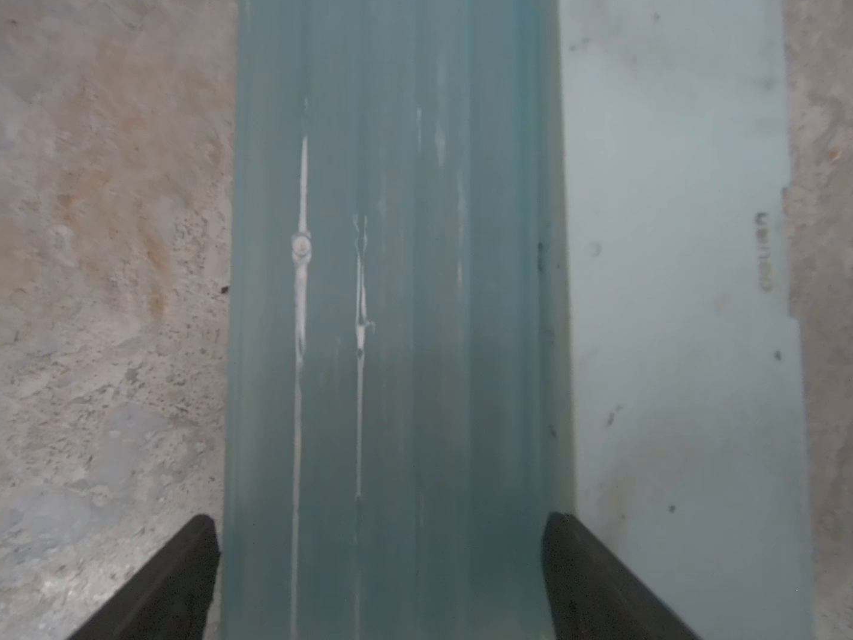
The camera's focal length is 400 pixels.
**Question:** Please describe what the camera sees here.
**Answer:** A teal, ridged, glossy object runs from the top to the bottom of the view, with whitish streaks along its left half. A flat, pale panel with a few dark specks is beside it on the right. Both rest on a mottled beige and grey surface, and two dark gripper fingertips show at the bottom.

**Question:** Tell me the distance from the viewpoint to the point at (674, 233). Use inches.
**Answer:** about 4.2 inches

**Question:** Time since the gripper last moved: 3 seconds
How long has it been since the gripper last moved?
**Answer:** 3 seconds

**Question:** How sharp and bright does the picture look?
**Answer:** It is rather soft and dim, with muted colours.

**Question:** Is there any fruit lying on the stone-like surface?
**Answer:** No, there isn't.

